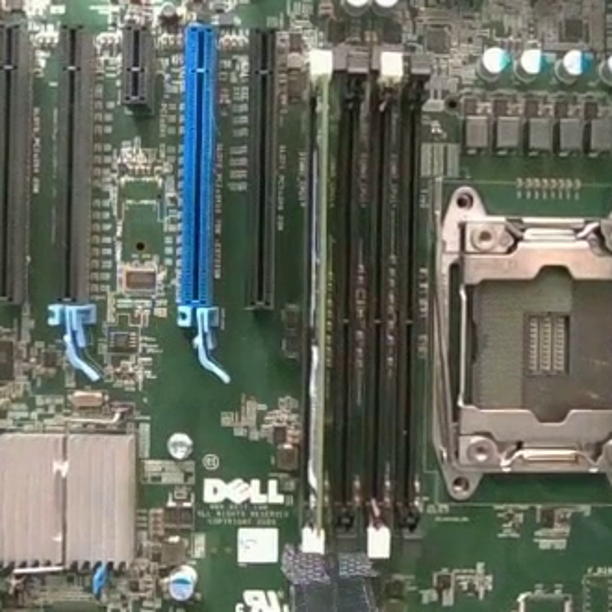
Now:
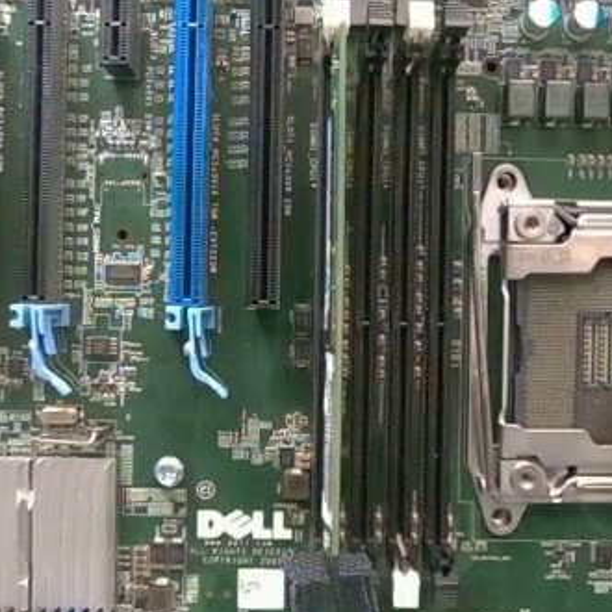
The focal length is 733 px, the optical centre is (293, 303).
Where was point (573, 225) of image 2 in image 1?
[520, 238]
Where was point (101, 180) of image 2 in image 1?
[122, 200]
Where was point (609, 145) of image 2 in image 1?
[551, 171]
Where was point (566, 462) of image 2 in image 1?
[515, 438]
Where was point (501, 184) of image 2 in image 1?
[461, 204]
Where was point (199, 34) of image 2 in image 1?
[205, 78]
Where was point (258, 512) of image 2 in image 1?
[255, 480]
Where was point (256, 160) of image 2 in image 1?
[254, 183]
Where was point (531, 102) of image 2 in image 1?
[485, 135]
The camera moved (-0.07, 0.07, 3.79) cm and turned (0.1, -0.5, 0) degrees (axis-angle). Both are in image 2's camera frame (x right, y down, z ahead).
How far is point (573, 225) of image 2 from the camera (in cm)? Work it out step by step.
Same point in image 1: (520, 238)
Lens distortion: small
Without the rotation = (520, 238) rotated by (-0.1, 0.5, 0) degrees = (527, 239)
Shift in x = 527 − 573 = -46 px
Pixels from centre = 527 − 293 = 234 px
Depth = (focal length × move right − pixels from centre × move ahead) / shift = (733 × (-0.07) − 234 × 3.79) / (-46) = (-51.31 − 886.86) / (-46) = -938.17 / (-46) = 20.4 cm
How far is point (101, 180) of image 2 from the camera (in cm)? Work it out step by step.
Same point in image 1: (122, 200)
Lens distortion: small
Without the rotation = (122, 200) rotated by (-0.1, 0.5, 0) degrees = (129, 202)
Shift in x = 129 − 101 = 28 px
Pixels from centre = 129 − 293 = -164 px
Depth = (focal length × move right − pixels from centre × move ahead) / shift = (733 × (-0.07) − (-164) × 3.79) / 28 = (-51.31 − (-621.56)) / 28 = 570.25 / 28 = 20.4 cm
